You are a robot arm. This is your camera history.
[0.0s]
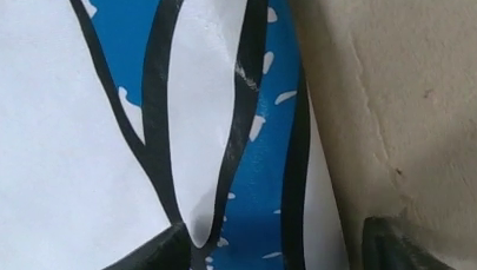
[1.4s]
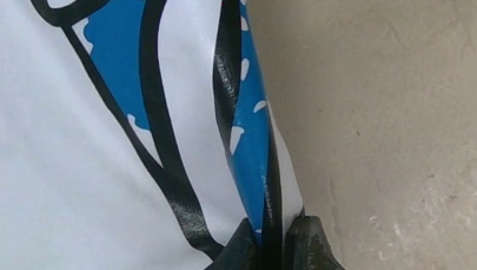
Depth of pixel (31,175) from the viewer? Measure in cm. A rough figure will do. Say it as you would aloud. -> Nineteen centimetres
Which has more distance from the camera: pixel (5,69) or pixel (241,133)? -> Pixel (5,69)
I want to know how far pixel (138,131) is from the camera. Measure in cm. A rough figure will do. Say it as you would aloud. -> Sixteen centimetres
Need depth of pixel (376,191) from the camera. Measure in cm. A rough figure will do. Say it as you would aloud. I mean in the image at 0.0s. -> Fourteen centimetres
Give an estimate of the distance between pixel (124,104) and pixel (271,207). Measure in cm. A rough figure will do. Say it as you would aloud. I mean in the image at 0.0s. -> Five centimetres
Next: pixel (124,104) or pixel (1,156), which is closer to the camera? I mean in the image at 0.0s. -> Pixel (124,104)
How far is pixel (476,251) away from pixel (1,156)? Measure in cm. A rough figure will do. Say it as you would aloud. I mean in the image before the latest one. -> Nineteen centimetres
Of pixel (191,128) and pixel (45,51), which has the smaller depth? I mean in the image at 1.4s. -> Pixel (191,128)
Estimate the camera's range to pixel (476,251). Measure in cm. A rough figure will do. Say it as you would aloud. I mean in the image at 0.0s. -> Thirteen centimetres
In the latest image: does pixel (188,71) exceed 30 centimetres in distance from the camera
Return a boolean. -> False
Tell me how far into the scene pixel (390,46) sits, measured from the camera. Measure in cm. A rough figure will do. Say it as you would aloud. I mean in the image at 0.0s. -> Thirteen centimetres
